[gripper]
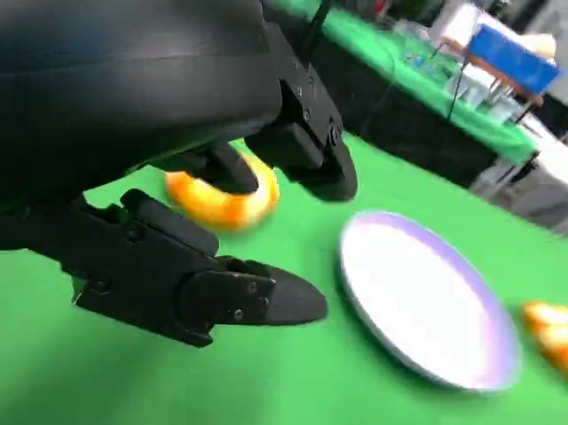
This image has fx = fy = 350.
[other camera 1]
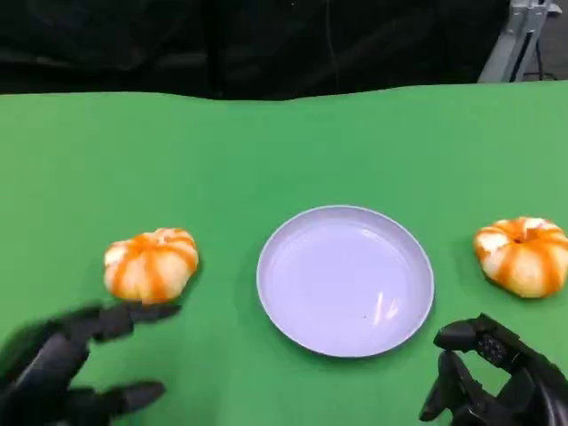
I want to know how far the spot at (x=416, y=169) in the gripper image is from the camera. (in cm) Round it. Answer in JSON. {"estimate_cm": 64}
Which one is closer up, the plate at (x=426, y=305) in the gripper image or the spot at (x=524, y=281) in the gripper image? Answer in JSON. {"estimate": "plate at (x=426, y=305) in the gripper image"}
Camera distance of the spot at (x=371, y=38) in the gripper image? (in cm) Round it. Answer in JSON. {"estimate_cm": 92}
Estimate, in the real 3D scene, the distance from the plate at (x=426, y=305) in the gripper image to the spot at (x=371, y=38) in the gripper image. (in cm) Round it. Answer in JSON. {"estimate_cm": 80}
